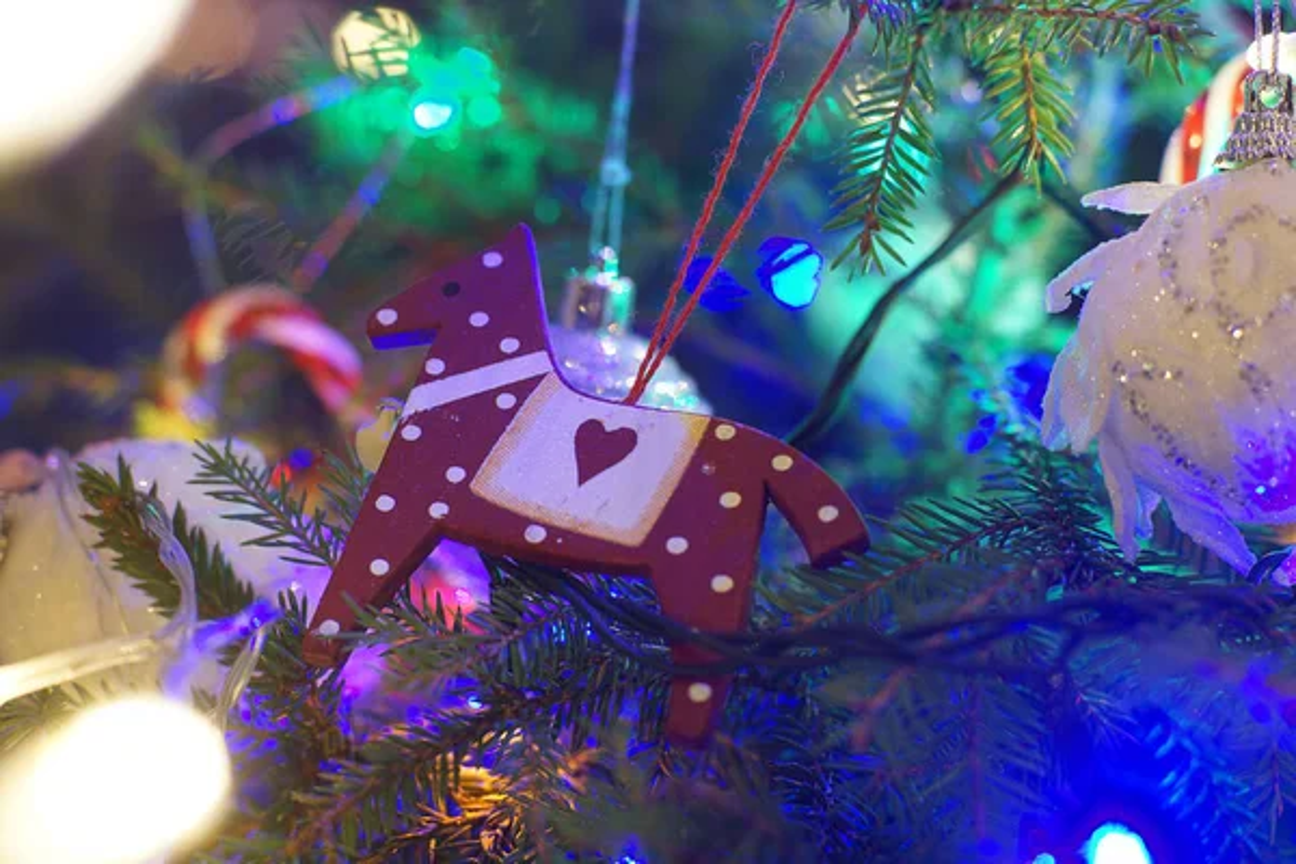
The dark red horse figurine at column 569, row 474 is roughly 6.9 cm across.
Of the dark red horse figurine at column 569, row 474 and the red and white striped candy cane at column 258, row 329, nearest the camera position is the dark red horse figurine.
